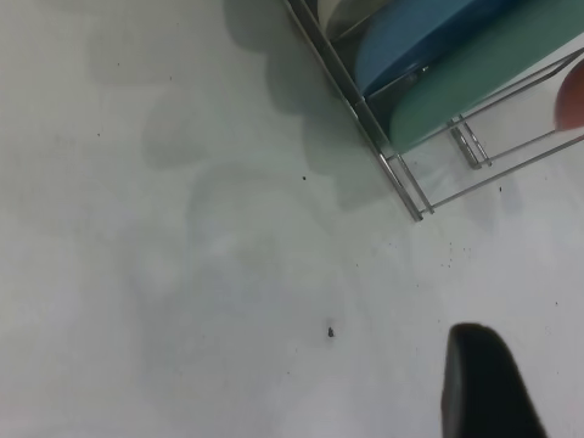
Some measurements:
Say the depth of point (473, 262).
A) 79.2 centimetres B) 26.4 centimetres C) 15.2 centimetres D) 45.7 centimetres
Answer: D
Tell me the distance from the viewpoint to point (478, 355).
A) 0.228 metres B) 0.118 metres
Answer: B
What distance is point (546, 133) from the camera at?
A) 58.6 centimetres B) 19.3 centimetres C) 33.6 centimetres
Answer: A
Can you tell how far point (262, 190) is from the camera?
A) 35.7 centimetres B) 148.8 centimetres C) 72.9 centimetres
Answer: A
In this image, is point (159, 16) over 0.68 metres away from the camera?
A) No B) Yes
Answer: A
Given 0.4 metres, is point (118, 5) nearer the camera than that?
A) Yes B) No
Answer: A
